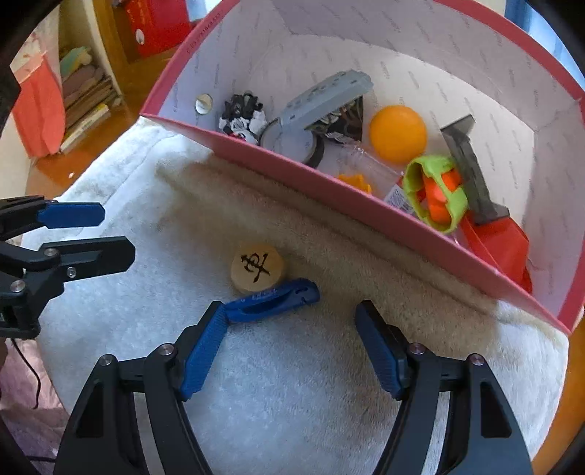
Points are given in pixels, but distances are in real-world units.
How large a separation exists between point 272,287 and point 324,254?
0.034 meters

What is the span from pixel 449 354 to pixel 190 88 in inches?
9.81

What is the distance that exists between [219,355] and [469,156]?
0.176 metres

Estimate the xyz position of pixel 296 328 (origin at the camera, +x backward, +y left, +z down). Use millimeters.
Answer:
(-114, -2, 44)

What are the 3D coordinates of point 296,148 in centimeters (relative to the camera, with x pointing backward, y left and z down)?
(-14.8, -0.3, -6.8)

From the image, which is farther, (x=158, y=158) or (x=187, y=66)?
(x=158, y=158)

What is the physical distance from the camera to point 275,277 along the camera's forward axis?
0.118 meters

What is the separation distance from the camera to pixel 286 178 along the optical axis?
4.54 inches

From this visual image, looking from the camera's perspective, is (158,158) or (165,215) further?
(158,158)

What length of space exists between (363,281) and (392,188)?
0.055m

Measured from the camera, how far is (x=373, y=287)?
11.7 cm

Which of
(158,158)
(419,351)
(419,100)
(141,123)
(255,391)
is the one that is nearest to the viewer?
(419,351)

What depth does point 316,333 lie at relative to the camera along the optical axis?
112mm

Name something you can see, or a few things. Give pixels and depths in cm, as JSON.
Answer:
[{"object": "tape roll", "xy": [293, 141], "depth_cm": 14.8}, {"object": "white towel", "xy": [293, 384], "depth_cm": 10.0}]

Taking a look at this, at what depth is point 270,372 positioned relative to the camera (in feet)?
0.337

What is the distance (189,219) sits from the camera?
150 mm

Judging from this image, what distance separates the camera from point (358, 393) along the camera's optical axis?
0.313ft

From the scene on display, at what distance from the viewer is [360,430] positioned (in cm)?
8.4
